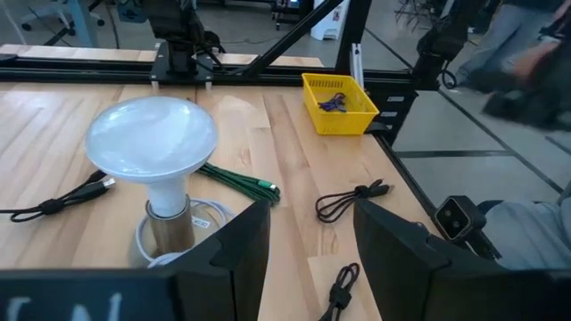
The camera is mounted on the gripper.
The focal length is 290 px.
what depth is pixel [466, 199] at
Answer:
372 millimeters
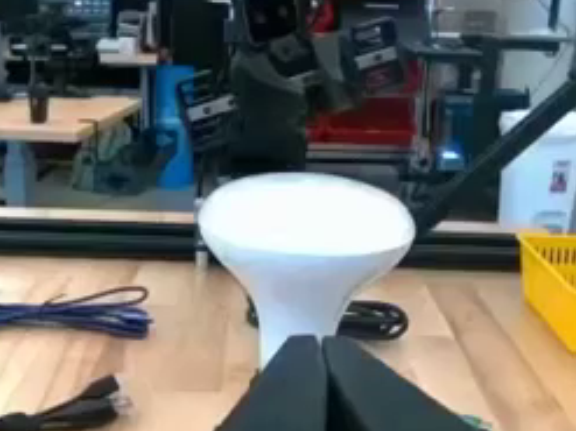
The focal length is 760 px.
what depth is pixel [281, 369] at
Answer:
92 millimeters
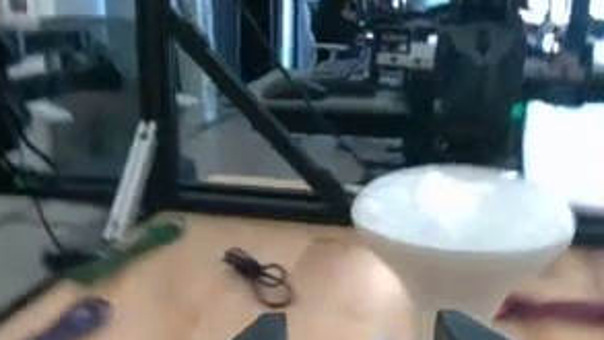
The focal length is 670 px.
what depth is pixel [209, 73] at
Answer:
766 millimeters
